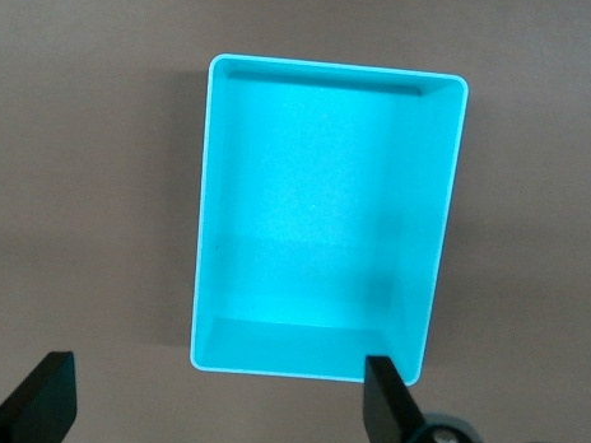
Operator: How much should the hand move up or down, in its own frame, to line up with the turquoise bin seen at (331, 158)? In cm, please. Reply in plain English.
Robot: The up/down move of the end effector in its own frame that lines it up with the turquoise bin seen at (331, 158) is 4.5 centimetres up.
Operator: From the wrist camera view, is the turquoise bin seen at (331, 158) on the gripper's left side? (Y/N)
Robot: N
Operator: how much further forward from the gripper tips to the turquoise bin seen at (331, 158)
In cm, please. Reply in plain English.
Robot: Depth-wise, along the approach, the turquoise bin seen at (331, 158) lies in front of the fingers by 41.3 centimetres.
